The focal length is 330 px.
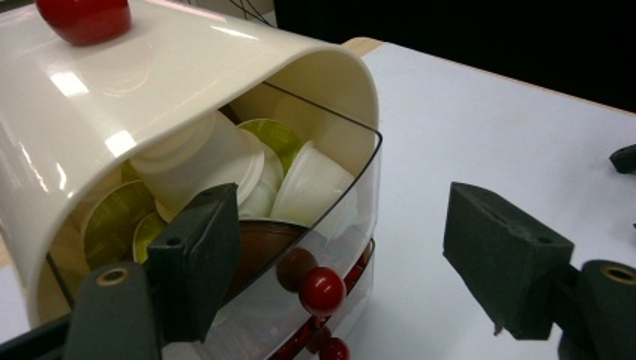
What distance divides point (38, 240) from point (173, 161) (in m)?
0.061

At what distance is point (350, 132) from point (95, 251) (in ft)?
0.401

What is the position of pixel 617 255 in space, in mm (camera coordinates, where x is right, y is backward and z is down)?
(237, -256, 60)

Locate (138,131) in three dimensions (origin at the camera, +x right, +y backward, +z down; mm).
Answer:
(-40, -72, -11)

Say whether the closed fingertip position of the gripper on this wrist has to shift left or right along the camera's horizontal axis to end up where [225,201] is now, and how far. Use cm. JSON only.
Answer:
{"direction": "left", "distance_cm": 3.4}

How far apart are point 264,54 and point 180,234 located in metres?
0.054

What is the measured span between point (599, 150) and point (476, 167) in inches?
5.07

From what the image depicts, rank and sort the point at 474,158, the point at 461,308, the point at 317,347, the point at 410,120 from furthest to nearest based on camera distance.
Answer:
the point at 410,120
the point at 474,158
the point at 461,308
the point at 317,347

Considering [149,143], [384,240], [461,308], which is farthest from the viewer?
[384,240]

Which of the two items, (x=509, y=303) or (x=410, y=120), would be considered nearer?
(x=509, y=303)

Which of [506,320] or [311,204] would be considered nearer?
[506,320]

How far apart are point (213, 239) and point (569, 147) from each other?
39.8 cm

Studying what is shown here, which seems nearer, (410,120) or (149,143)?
(149,143)

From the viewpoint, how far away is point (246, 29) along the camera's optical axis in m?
0.105

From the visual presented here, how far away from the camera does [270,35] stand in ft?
0.329

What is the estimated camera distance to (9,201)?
0.266ft

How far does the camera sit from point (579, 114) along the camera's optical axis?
378mm

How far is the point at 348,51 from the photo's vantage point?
0.341 ft

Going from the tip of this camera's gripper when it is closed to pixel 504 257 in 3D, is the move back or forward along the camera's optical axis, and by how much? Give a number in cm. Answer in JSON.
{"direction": "back", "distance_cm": 4.0}

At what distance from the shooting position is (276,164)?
0.153m

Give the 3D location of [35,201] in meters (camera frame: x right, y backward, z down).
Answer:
(-0.062, -0.071, 0.005)

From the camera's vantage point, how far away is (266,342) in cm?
13.2

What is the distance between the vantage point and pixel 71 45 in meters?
0.111

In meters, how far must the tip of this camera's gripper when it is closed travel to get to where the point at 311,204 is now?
0.032

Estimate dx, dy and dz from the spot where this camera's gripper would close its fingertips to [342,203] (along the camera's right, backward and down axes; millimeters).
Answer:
(0, -19, 2)

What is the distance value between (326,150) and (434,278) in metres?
0.160

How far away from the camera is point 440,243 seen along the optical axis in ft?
0.923
